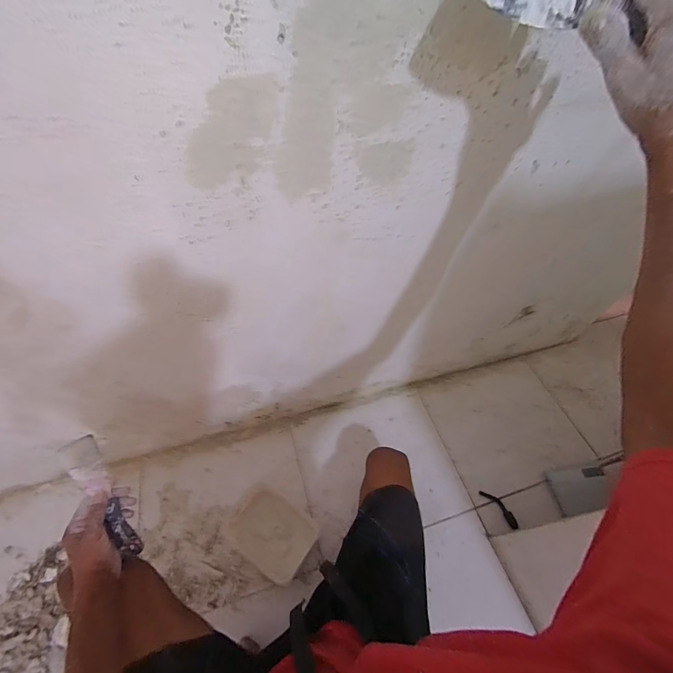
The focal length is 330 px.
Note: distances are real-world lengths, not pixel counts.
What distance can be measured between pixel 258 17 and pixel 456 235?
16.27 inches

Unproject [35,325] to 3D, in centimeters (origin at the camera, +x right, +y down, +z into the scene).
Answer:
(-43.0, -1.6, 47.2)

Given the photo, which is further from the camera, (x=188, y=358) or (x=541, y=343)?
(x=541, y=343)

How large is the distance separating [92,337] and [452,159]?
1.973ft

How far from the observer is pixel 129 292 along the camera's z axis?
1.568 feet

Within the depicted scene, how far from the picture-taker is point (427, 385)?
1108 mm

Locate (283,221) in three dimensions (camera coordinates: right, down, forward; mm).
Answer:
(-72, -154, 446)

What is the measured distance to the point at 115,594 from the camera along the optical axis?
1.544ft

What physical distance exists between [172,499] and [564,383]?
45.87 inches

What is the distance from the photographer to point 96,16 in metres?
0.255

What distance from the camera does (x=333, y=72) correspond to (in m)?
0.331

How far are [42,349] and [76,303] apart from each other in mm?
116

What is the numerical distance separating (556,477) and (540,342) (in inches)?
16.22

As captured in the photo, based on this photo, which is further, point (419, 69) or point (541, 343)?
point (541, 343)

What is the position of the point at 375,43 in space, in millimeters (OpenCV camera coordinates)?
(38, -285, 323)

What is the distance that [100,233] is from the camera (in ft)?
1.327

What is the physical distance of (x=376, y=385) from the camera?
38.00 inches

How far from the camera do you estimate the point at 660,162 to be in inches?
10.39

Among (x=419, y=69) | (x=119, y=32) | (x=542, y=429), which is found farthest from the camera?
(x=542, y=429)

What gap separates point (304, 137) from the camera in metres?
0.369

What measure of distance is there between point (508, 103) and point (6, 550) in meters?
1.283

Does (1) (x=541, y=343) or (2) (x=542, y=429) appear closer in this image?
(2) (x=542, y=429)

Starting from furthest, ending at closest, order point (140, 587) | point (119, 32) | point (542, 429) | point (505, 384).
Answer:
point (505, 384)
point (542, 429)
point (140, 587)
point (119, 32)
